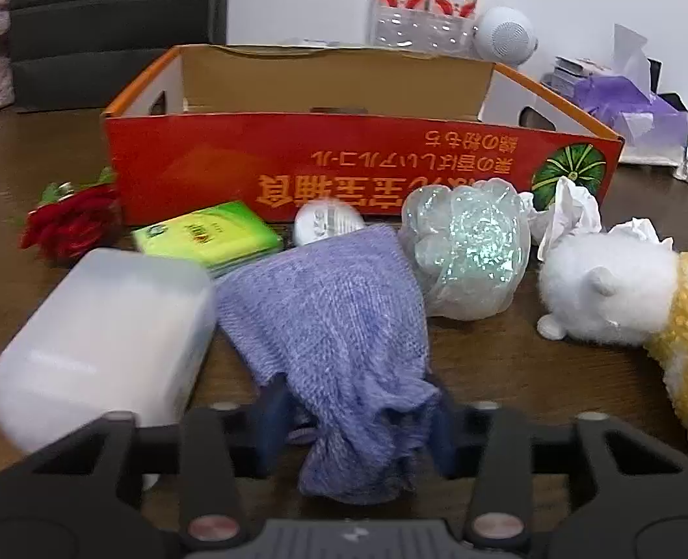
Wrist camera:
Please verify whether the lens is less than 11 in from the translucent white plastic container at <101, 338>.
yes

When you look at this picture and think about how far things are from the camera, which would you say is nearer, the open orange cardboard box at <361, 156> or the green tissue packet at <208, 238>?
the green tissue packet

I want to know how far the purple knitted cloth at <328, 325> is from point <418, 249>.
2.8 in

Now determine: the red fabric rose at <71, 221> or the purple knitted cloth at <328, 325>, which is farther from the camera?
the red fabric rose

